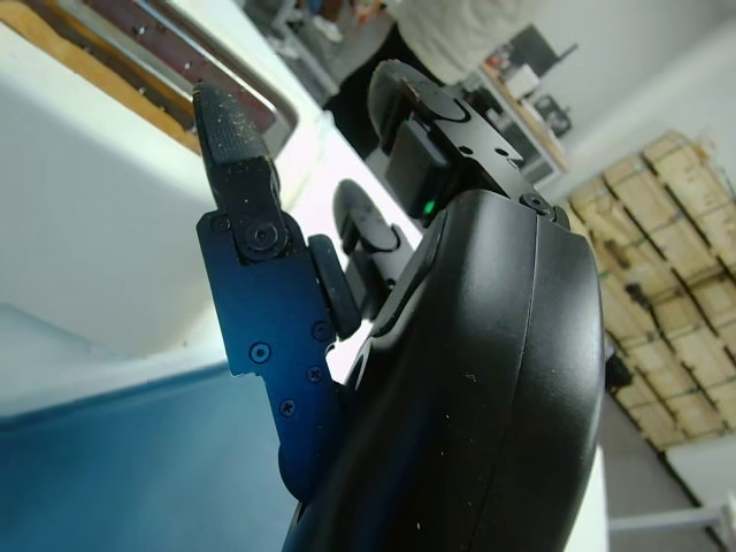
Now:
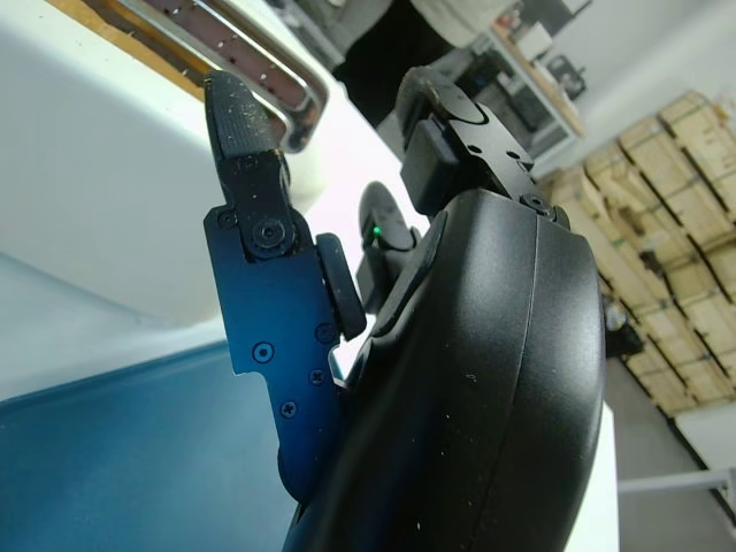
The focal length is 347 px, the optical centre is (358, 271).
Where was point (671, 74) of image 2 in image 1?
[652, 114]
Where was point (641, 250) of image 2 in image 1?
[626, 283]
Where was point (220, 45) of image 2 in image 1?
[186, 66]
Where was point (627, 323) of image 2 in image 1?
[615, 355]
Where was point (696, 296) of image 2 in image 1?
[682, 329]
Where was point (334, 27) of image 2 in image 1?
[331, 60]
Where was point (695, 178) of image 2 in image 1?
[677, 215]
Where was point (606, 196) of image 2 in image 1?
[591, 229]
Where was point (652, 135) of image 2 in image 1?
[635, 172]
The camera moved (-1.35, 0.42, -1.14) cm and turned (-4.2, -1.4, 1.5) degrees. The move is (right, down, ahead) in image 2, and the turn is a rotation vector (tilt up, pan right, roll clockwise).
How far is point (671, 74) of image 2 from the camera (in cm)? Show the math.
Match in image 1: (652, 114)
Lens distortion: too large to triangulate
Depth by eye ≈ 256.0 cm
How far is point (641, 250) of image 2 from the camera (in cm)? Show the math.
Match in image 1: (626, 283)
Lens distortion: small
With the camera's turn undone = (626, 283) rotated by (4.2, 1.4, -1.5) degrees = (640, 250)
Disparity in x = 640 − 641 = -1 px, too small to triangulate
Depth by eye ≈ 277.7 cm
